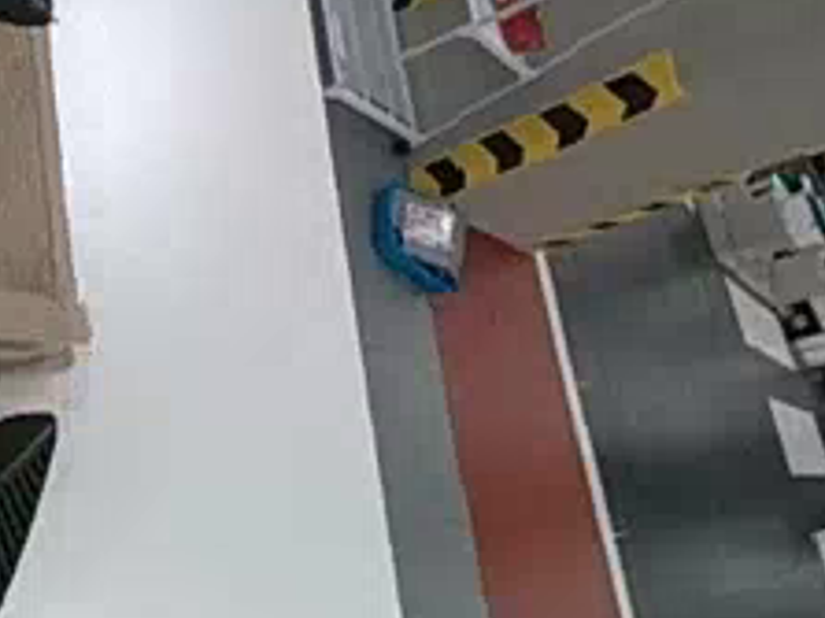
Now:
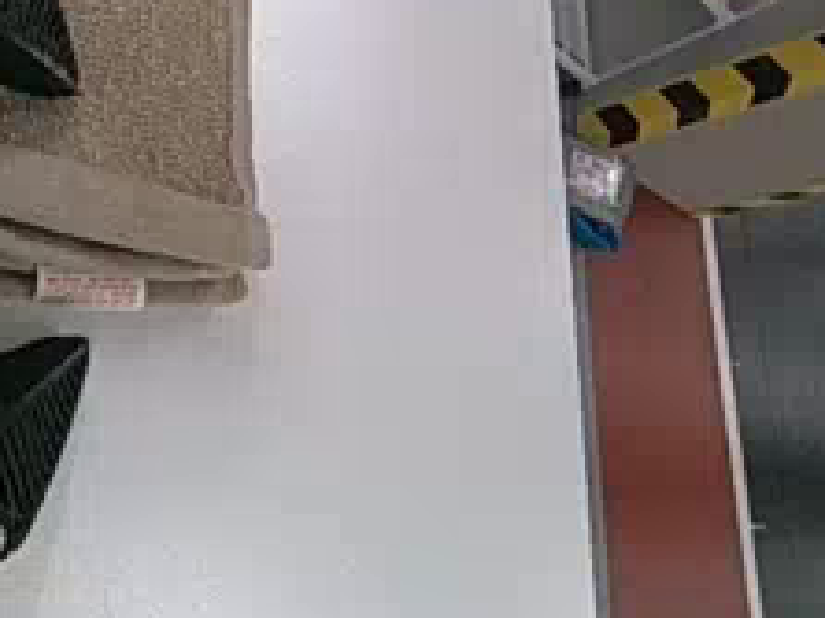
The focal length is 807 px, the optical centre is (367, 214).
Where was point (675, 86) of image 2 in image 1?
[491, 137]
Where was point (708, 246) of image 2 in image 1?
[543, 277]
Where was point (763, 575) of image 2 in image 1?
[629, 579]
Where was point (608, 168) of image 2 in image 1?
[440, 216]
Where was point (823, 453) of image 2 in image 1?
[669, 456]
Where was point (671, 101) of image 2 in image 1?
[490, 151]
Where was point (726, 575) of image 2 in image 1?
[595, 584]
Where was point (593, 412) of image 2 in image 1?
[454, 447]
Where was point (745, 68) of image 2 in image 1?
[548, 116]
